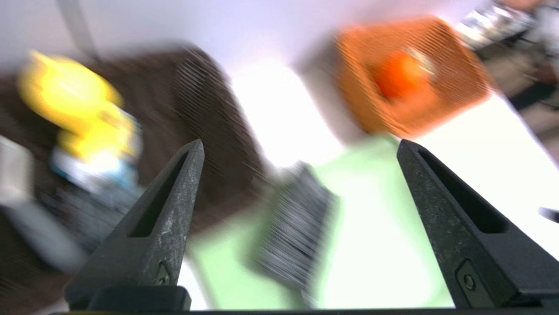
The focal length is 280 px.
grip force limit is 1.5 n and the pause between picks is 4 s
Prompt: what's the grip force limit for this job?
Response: the grip force limit is 1.5 n.

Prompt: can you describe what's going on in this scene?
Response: a gripper with two dark fingers is open above a pale surface with a light green area and a dark grey object on it. a dark brown basket on the left has a yellow toy and some other things in it, and a smaller orange container at the top right holds something round and orange. most of the scene is blurry.

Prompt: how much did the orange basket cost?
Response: can't tell from the photo

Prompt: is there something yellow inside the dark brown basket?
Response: yes, there is

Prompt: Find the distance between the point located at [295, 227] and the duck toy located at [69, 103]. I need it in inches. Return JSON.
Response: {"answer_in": 10}

